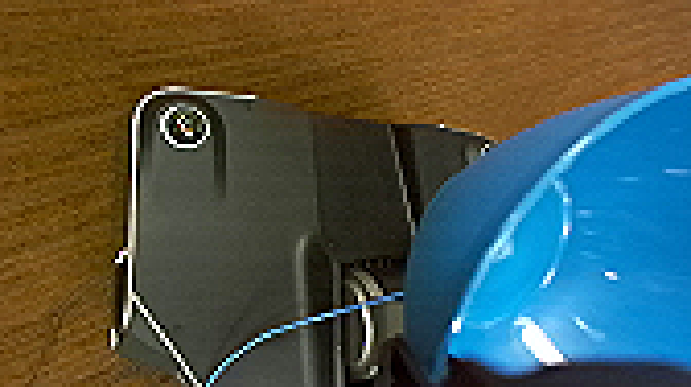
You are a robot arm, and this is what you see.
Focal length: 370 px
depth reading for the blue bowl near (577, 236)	19.5 cm.
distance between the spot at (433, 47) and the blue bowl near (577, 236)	90.5 cm.
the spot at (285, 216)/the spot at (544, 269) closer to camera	The spot at (544, 269).
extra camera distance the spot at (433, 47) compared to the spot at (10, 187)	40.1 cm.
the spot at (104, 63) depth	70.6 cm.
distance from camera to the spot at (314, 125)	61.4 cm.
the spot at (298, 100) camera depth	85.5 cm.
